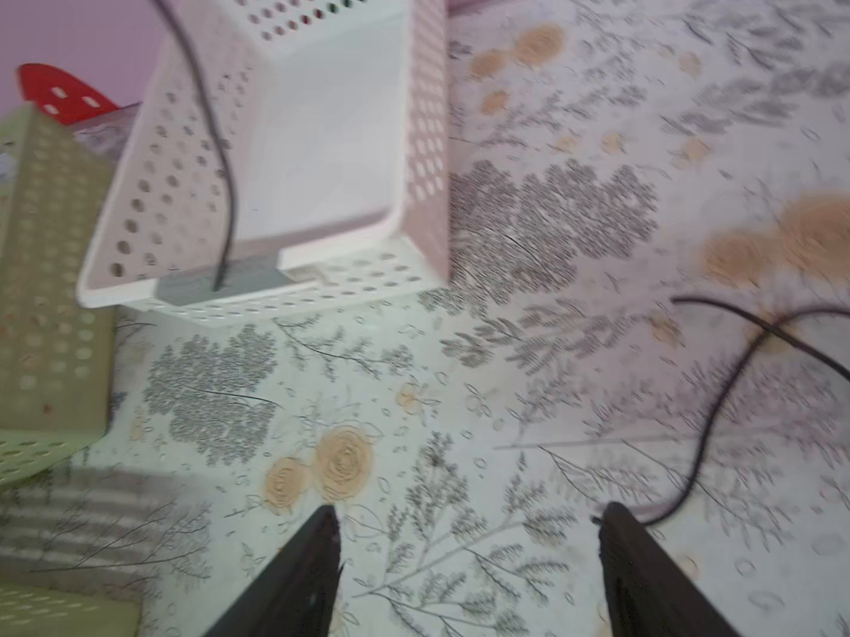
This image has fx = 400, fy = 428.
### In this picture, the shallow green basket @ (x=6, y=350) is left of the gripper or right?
left

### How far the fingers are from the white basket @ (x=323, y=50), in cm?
approx. 41.2 cm

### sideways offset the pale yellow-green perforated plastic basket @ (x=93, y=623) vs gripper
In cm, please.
20.4 cm to the left

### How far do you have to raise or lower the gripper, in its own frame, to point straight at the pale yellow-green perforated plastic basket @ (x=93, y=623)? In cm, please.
15.9 cm down

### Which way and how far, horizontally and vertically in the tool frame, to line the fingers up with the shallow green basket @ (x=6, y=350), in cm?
29.5 cm to the left, 5.5 cm down

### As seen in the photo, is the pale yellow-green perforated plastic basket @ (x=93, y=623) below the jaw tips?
yes

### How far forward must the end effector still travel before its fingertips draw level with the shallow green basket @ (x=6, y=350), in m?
approx. 0.157 m

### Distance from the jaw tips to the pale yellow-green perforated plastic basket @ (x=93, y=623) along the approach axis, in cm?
approx. 6.1 cm

